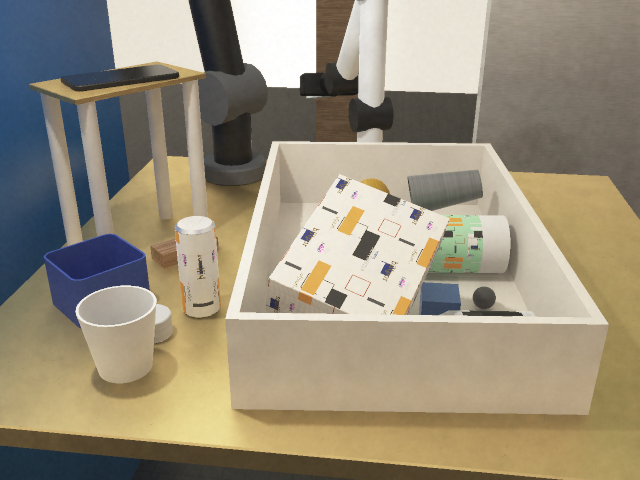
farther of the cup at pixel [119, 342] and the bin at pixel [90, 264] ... the bin
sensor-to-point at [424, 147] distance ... 123.5 cm
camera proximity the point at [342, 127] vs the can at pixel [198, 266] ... the can at pixel [198, 266]
